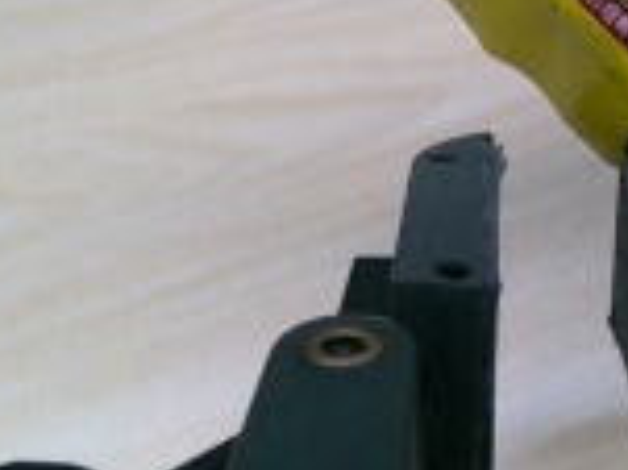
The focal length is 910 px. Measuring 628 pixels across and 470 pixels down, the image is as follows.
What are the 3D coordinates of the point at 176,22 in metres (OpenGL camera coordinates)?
(-0.038, 0.061, -0.270)

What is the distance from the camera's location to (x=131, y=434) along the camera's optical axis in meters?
0.174

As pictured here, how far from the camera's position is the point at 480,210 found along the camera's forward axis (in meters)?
0.091

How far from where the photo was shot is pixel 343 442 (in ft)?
0.211

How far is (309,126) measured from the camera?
0.234 metres

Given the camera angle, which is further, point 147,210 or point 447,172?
point 147,210

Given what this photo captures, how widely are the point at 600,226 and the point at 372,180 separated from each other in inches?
2.18

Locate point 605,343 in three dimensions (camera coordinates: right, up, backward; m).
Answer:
(0.059, -0.022, -0.178)

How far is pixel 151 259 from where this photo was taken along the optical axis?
0.671 ft

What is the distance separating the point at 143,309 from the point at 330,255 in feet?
0.130

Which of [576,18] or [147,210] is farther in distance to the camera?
[147,210]

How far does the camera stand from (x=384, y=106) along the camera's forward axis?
238mm

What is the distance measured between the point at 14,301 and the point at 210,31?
0.103 meters

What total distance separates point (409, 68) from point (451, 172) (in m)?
0.153

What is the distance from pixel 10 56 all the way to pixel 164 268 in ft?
0.313

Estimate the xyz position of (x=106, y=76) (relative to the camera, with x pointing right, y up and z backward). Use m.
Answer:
(-0.053, 0.042, -0.253)

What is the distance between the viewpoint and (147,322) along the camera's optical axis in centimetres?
19.2

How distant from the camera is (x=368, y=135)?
0.229 metres

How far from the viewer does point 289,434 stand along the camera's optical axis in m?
0.066

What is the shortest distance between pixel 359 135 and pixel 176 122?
0.046 m
